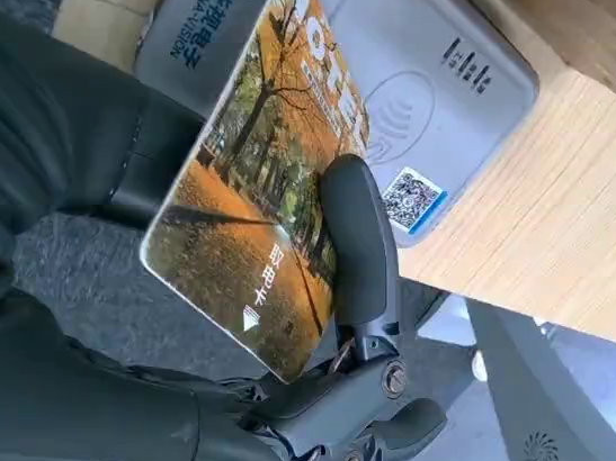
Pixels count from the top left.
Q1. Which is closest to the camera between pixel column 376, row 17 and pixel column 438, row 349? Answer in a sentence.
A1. Pixel column 376, row 17 is nearer the lens.

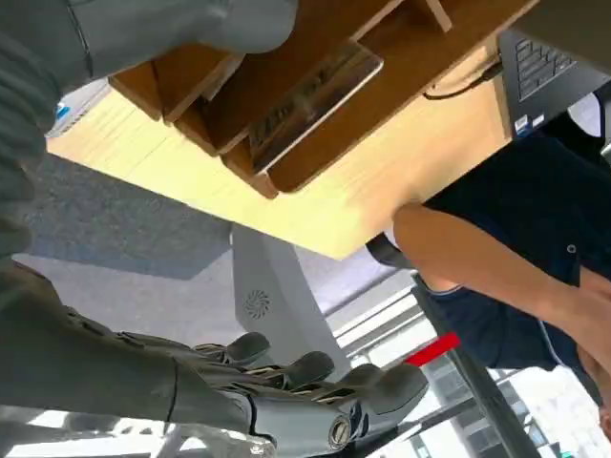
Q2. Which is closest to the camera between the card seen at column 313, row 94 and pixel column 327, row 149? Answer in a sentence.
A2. The card seen at column 313, row 94 is nearer the lens.

